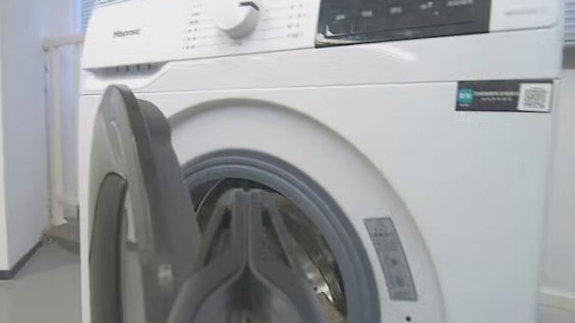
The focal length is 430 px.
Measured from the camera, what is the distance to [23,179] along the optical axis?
159.8 centimetres

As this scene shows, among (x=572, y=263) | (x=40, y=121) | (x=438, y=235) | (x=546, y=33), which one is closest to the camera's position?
(x=546, y=33)

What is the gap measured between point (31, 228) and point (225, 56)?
5.266 ft

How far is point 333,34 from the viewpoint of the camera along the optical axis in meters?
0.401

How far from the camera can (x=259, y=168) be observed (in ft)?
1.483

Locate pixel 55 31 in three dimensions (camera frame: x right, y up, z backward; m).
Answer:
(-1.075, 0.604, -1.814)

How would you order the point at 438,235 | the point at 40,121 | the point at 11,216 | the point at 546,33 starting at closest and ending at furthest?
1. the point at 546,33
2. the point at 438,235
3. the point at 11,216
4. the point at 40,121

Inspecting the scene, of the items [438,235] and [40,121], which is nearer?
[438,235]

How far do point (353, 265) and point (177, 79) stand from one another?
283 millimetres

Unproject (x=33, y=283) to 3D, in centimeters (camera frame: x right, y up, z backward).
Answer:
(-93.5, -45.7, -148.2)

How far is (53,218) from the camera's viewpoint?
1805 millimetres

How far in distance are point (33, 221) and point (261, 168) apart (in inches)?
63.65

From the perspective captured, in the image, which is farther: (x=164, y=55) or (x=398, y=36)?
(x=164, y=55)

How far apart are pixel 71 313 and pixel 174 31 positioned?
1.177 metres

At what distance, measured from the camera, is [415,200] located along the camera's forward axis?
376 mm

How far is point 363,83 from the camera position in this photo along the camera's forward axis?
15.26 inches

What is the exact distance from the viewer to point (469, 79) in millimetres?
349

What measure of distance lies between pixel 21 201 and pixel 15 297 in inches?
15.67

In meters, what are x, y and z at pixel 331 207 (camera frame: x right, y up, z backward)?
(0.042, -0.044, -0.426)

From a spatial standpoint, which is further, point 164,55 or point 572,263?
point 572,263

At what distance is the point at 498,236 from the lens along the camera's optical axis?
349mm

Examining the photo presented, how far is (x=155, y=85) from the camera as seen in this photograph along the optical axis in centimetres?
50.2
